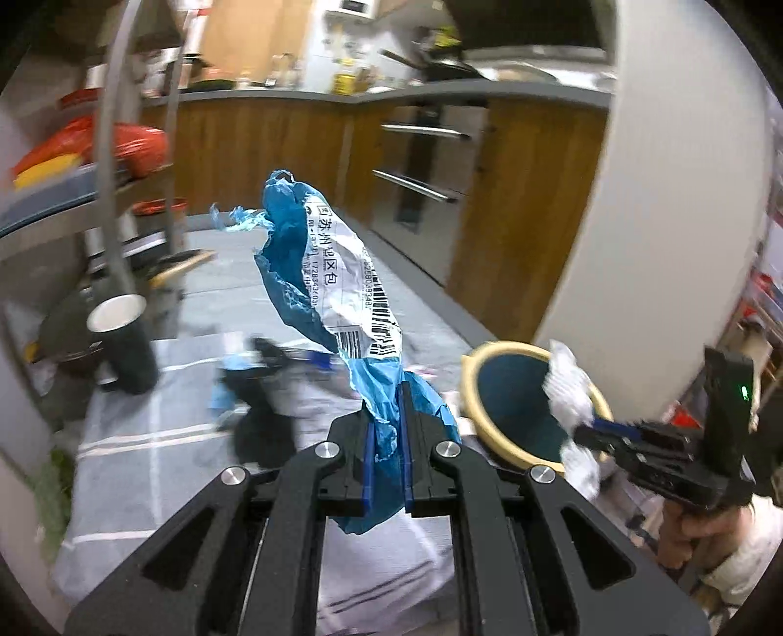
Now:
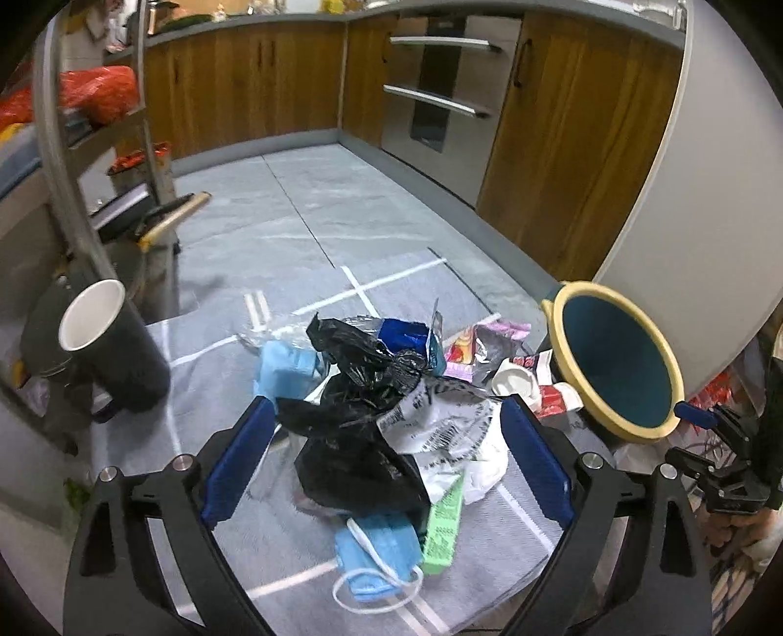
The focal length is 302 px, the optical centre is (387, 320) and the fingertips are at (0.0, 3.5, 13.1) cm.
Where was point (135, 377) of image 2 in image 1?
[137, 367]
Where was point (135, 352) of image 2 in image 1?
[140, 352]
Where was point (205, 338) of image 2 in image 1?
[194, 356]
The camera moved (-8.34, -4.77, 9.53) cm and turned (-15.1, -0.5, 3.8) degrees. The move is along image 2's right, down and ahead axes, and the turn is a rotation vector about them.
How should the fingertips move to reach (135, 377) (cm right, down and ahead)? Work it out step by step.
Match in image 1: (137, 367)
Lens distortion: too large to triangulate
Depth by eye ≈ 19.8 cm
Right of the camera ≈ -22.9 cm
Down from the camera ≈ 5.1 cm
Offset = (right, down, depth) - fingertips = (-22.9, 5.1, 19.8) - (0.0, 3.5, 13.1) = (-22.9, 1.6, 6.7) cm
Between the fingers? no
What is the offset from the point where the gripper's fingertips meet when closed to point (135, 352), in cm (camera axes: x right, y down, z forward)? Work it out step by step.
Match in image 1: (140, 352)
Lens distortion: too large to triangulate
Depth by eye ≈ 19.5 cm
Right of the camera ≈ -22.1 cm
Down from the camera ≈ 2.7 cm
Offset = (right, down, depth) - fingertips = (-22.1, 2.7, 19.5) - (0.0, 3.5, 13.1) = (-22.1, -0.8, 6.4) cm
Between the fingers? no
